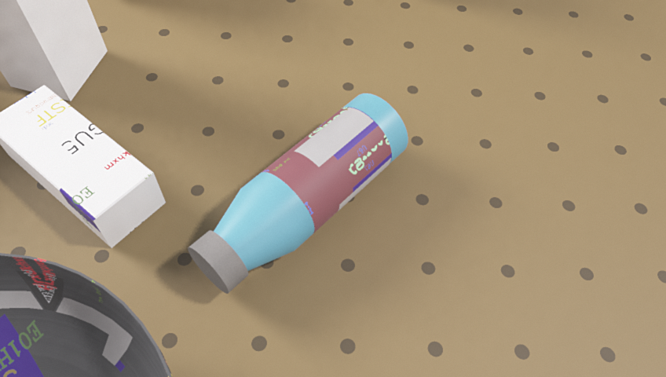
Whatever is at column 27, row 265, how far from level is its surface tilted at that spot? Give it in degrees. Approx. 86°
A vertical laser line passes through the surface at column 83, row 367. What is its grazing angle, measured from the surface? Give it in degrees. Approx. 52°
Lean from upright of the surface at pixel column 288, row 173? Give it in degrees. Approx. 83°
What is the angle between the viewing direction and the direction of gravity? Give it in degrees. Approx. 33°
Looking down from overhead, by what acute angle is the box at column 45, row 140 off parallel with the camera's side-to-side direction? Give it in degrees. Approx. 39°
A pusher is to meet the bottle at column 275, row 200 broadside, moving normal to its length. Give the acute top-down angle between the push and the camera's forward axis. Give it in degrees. Approx. 47°
